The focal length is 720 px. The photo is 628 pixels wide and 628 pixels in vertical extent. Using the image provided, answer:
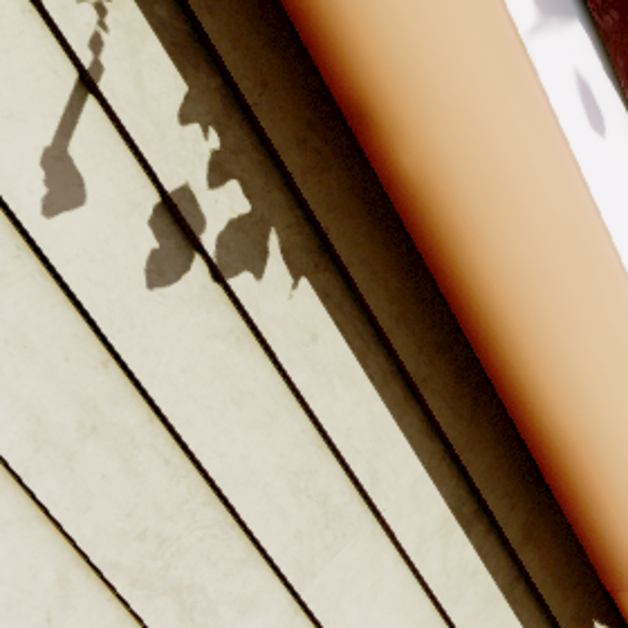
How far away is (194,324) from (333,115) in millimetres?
563

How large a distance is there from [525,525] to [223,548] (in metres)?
0.79

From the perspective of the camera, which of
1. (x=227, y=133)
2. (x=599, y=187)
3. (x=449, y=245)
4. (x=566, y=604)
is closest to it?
(x=599, y=187)

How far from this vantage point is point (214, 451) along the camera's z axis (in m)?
1.35

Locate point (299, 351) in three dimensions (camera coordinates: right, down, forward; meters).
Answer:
(-0.02, 0.08, 1.47)

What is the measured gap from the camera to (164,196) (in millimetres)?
1418

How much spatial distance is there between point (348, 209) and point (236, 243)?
0.28 meters

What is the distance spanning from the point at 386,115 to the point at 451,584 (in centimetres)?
102

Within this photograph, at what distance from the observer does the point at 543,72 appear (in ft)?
4.10

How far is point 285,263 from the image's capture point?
4.93ft

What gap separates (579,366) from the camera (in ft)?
4.85

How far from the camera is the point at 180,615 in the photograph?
126 centimetres

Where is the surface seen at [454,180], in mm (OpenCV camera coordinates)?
(289, -258, 1494)

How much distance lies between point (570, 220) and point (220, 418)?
75 cm

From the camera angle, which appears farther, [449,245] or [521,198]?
[449,245]

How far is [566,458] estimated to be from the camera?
1656 mm

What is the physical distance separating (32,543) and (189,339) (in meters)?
0.44

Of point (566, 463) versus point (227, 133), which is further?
point (566, 463)

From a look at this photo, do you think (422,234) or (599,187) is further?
(422,234)

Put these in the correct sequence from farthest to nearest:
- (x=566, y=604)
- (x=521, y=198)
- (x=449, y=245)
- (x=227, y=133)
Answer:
(x=566, y=604)
(x=449, y=245)
(x=227, y=133)
(x=521, y=198)

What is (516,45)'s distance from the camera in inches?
49.1

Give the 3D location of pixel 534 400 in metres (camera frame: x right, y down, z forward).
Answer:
(0.52, 0.21, 1.64)

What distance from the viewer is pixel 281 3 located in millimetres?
1617
